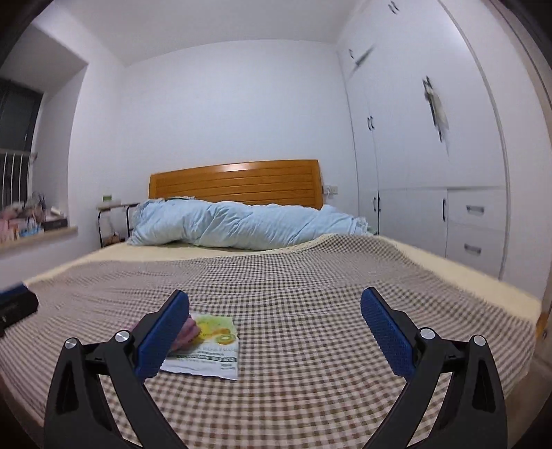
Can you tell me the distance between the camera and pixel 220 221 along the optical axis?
100.5 cm

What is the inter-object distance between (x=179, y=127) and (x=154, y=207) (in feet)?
3.771

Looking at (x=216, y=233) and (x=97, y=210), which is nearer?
(x=216, y=233)

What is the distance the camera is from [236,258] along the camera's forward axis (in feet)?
2.789

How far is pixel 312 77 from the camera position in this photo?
2062 millimetres

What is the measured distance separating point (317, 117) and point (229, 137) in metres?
0.976

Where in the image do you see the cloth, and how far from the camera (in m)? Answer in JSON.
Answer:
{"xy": [188, 330], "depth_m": 0.282}

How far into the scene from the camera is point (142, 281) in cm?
57.9

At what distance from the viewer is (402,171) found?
138.0 centimetres

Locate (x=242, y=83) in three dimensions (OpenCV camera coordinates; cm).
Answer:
(-36.9, -159.2, 201.7)

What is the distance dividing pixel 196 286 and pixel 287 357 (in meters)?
0.359

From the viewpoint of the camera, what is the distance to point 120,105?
6.170ft

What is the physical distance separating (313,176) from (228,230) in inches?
53.67

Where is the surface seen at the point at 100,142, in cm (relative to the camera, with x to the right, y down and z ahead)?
(-192.9, -92.3, 163.9)

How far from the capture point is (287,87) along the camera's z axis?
6.746 ft

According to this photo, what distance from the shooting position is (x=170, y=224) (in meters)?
1.152

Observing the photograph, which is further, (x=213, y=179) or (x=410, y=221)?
(x=213, y=179)

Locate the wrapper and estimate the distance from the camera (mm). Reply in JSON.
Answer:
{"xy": [208, 343], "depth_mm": 296}

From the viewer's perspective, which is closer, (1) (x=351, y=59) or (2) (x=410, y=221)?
(2) (x=410, y=221)
